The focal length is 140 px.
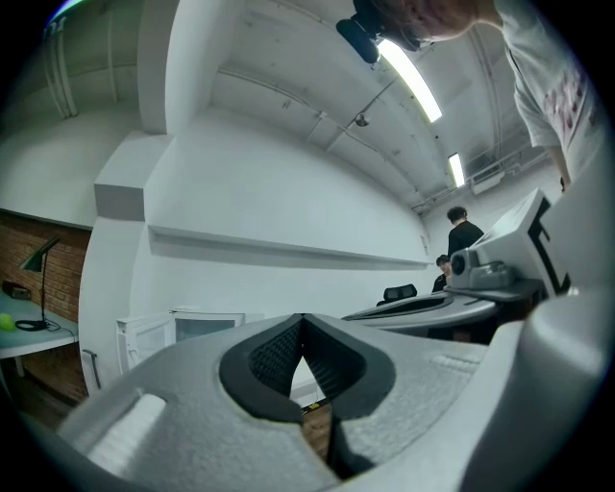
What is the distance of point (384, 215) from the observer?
2.30m

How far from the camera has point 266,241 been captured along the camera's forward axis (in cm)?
105.7

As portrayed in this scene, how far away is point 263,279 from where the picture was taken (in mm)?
1093

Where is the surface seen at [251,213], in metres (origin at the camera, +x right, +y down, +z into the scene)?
(-0.408, -0.229, 1.045)

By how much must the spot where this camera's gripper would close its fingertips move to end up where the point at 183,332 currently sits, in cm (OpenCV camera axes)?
(-70.8, 45.2, 49.7)

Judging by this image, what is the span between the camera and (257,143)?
4.352ft

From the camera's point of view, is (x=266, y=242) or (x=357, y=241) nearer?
(x=266, y=242)

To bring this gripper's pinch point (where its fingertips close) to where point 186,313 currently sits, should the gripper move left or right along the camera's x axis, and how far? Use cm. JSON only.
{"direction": "left", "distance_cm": 53.7}

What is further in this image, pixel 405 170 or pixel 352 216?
pixel 405 170

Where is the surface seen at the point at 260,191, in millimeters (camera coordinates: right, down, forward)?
(-375, -442, 1155)

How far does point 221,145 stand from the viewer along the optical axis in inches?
42.89

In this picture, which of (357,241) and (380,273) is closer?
(357,241)

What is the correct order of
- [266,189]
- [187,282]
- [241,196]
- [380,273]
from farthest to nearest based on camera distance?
[380,273]
[266,189]
[241,196]
[187,282]

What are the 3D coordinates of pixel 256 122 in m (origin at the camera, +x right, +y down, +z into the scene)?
(-0.615, -1.521, 1.446)

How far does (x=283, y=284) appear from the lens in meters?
1.16

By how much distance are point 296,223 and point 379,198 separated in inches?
77.14

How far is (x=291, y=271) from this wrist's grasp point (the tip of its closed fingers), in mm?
1151

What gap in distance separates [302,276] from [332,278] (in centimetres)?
35.1

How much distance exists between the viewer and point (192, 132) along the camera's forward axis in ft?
3.14

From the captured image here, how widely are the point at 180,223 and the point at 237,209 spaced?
0.41m

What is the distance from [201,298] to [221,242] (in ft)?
1.40

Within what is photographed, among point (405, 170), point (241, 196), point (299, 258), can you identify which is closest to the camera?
point (241, 196)

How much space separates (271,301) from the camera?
1065mm

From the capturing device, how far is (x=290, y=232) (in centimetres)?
117.4

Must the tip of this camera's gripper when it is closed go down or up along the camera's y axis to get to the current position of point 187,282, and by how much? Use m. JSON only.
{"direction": "down", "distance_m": 0.209}

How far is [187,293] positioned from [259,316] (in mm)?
572

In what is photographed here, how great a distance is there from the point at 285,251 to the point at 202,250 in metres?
0.67
